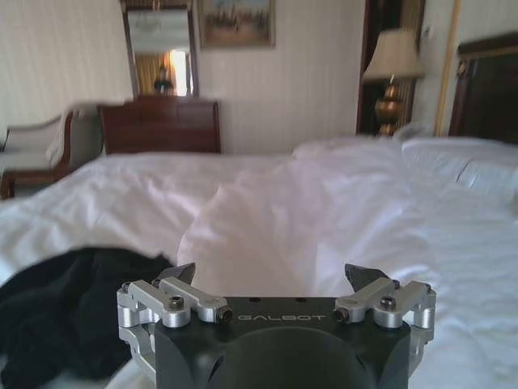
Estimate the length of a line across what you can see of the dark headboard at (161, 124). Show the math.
True span: about 113.4 cm
Edge pixels: (103, 125), (219, 124)
Span in the image = sqrt((219 - 103)^2 + (125 - 124)^2) = 116 px
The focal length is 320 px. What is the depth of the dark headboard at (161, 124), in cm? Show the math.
Distance from the camera = focal length * true span / span in the image = 320 * 113.4 / 116 = 312.8 cm
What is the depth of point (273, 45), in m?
3.396
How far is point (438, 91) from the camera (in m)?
2.144
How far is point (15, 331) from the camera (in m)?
0.437
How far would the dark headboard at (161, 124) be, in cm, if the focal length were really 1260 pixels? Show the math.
Distance from the camera = focal length * true span / span in the image = 1260 * 113.4 / 116 = 1231.8 cm
